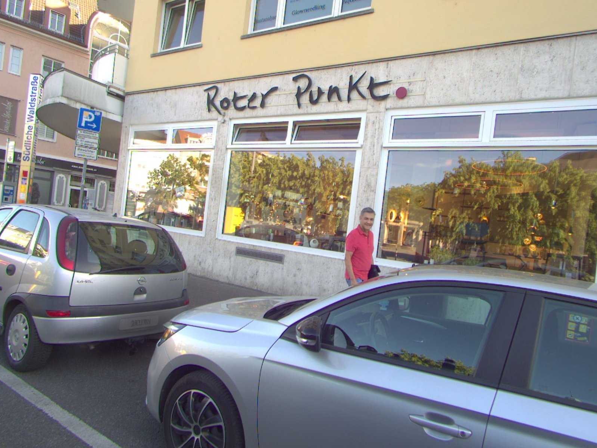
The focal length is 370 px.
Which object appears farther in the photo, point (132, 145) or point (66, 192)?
point (66, 192)

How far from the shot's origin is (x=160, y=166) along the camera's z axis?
1113 centimetres

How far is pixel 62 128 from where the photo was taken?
12480 mm

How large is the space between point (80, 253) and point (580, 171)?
33.8ft

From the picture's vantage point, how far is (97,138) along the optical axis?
770 centimetres

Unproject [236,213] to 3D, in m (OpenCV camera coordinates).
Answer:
(-1.44, -0.24, 8.68)

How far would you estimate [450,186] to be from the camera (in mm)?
14472

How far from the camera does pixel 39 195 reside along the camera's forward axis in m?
24.0

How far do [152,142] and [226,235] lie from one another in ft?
14.7

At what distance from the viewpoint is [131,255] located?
13.0 ft

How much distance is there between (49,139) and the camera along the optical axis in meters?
24.1

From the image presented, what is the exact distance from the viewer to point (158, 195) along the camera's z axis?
10.2 meters

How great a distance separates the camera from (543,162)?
6147 mm

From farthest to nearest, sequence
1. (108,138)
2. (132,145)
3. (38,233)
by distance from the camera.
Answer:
(108,138) → (132,145) → (38,233)

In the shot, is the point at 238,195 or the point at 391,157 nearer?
the point at 391,157

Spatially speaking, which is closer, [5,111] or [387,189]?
[387,189]

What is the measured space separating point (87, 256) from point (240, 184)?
218 inches

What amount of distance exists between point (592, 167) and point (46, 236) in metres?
9.41

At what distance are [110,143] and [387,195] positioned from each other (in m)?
11.7

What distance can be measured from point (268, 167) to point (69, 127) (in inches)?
262

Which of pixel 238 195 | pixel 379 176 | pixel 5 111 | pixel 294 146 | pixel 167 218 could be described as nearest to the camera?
pixel 379 176

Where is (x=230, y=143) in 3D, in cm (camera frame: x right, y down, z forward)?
(-152, -172, 831)

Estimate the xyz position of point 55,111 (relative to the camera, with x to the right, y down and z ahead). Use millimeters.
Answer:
(-6510, -2901, 10054)
